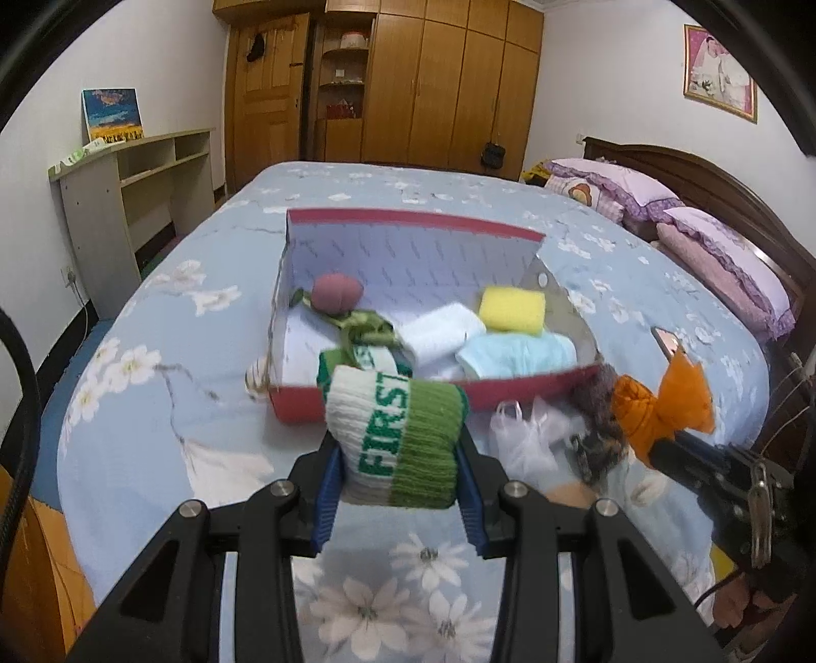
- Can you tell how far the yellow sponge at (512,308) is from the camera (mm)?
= 297
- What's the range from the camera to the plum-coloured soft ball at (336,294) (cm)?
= 27.5
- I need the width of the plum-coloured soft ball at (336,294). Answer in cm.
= 4.4
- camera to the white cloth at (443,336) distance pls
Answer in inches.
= 10.6
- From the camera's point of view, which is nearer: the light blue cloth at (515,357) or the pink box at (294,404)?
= pink box
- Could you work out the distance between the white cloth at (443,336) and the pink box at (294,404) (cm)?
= 13.9
